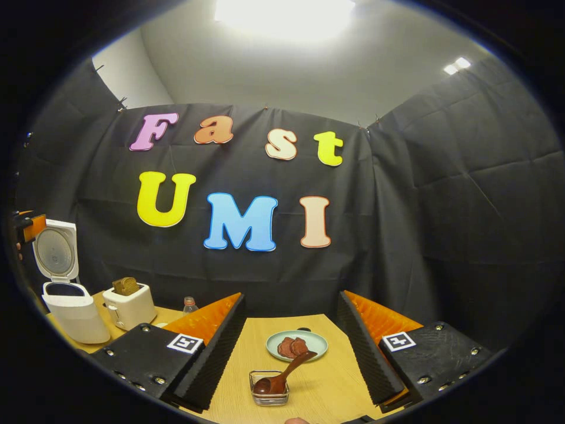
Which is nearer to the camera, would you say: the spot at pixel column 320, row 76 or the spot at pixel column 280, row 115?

spot at pixel column 280, row 115

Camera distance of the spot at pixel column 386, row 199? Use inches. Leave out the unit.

36.4

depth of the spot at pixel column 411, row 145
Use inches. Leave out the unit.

31.9

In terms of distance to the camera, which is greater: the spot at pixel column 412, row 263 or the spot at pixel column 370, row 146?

spot at pixel column 370, row 146

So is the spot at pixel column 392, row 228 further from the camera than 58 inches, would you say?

no

